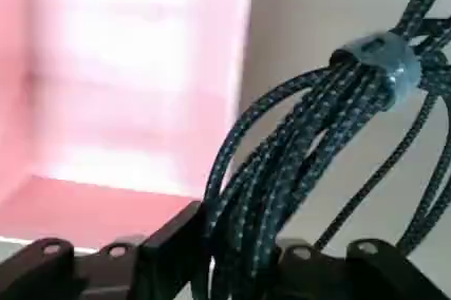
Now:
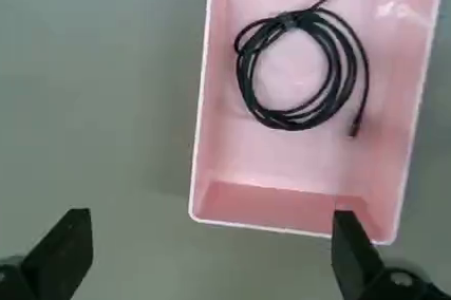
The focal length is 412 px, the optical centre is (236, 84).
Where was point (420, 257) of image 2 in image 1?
hidden
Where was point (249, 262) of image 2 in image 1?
hidden
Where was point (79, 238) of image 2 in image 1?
on the gripper
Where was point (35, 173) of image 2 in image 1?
out of view
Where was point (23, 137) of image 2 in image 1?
out of view
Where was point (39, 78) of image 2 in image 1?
out of view
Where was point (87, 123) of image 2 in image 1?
out of view
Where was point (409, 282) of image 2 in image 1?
on the gripper
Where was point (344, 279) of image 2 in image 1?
on the gripper
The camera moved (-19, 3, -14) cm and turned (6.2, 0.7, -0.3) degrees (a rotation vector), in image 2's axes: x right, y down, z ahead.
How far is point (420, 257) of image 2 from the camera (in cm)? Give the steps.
In image 1: hidden, so can't triangulate
Estimated depth ≈ 56.5 cm
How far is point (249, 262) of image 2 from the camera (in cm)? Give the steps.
In image 1: hidden, so can't triangulate
Estimated depth ≈ 57.4 cm
